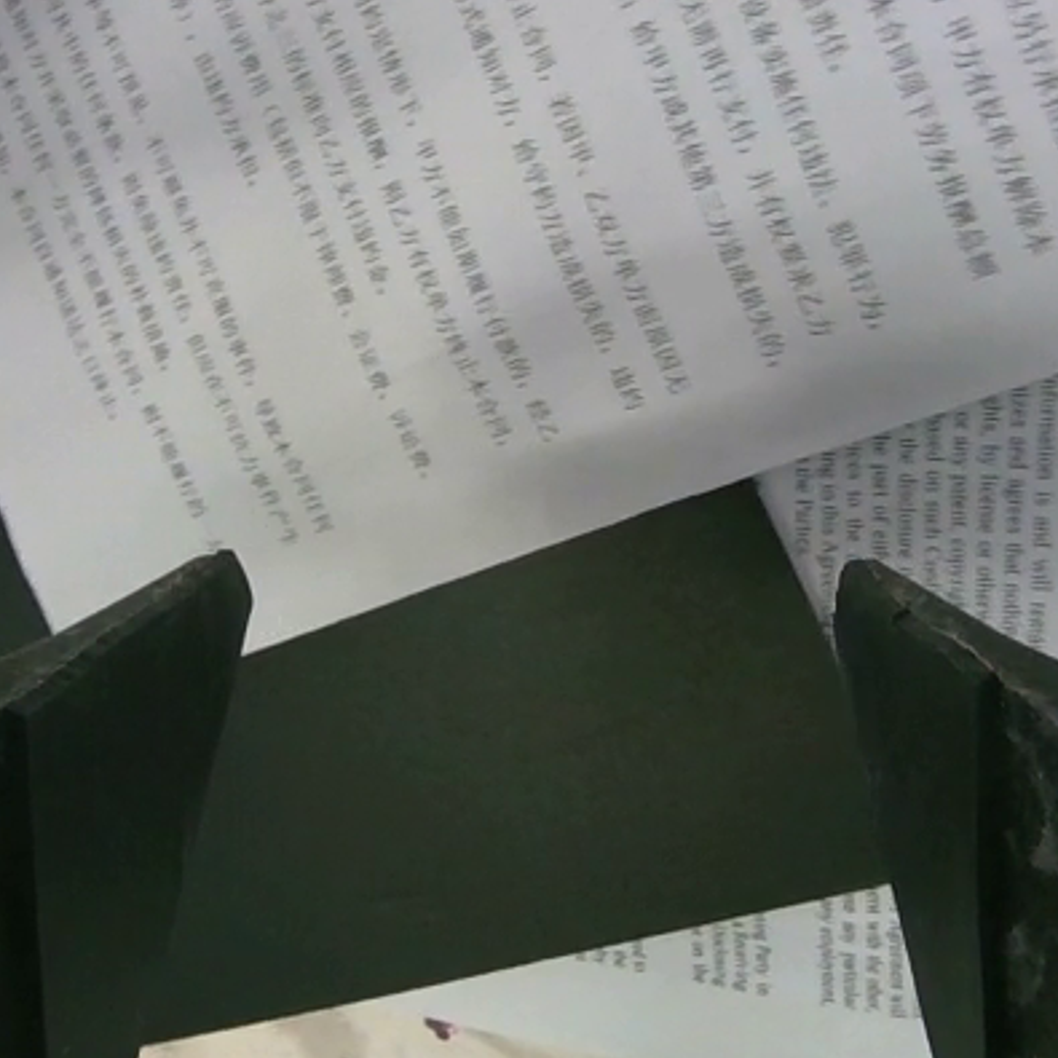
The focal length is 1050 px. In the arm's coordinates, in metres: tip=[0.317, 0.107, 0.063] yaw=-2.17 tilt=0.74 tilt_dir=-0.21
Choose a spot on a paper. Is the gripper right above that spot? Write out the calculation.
Paper: pixel (387, 194)
Going straight down, the gripper lands at: (631, 506)
Offset right in the picture ≈ -0.045 m
Offset up in the picture ≈ 0.057 m
Picture right, in the arm's axes = (cos(yaw), sin(yaw)) = (cos(-2.17), sin(-2.17)) = (-0.564, -0.826)
Picture up, in the arm's axes = (-sin(yaw), cos(yaw)) = (0.826, -0.564)
Move = offset right · picture right + offset up · picture up = -0.045 · (-0.564, -0.826) + 0.057 · (0.826, -0.564) = (0.072, 0.005) m
Goal = tip + move = (0.317, 0.107) + (0.072, 0.005) = (0.389, 0.112) m
Length of the move = √(0.072² + 0.005²) = 0.072 m
Lined up (within 0.02 m)? 0.072 ≥ 0.02, so no
